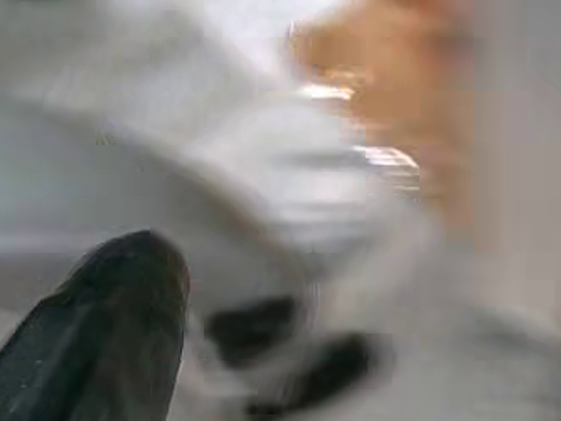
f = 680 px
depth at the spot at pixel 160,373:
85 mm
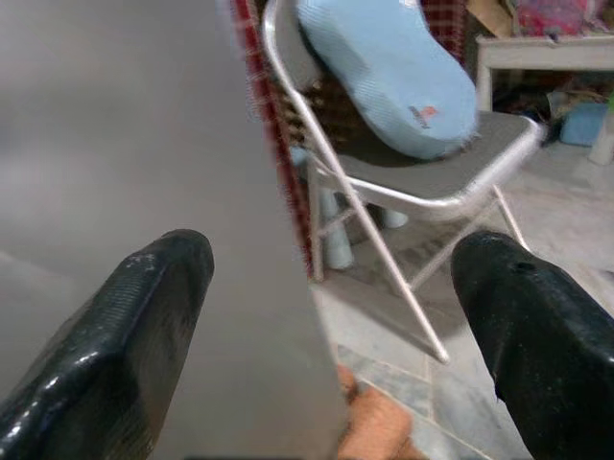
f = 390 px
depth at the spot at pixel 469,172:
753 mm
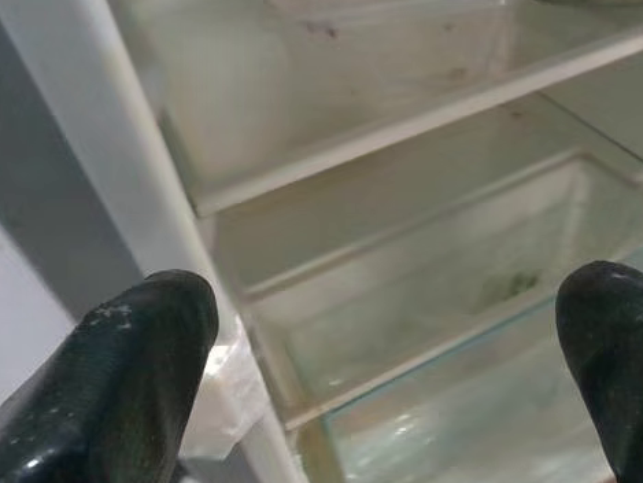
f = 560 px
depth at the spot at pixel 307,354:
473 mm
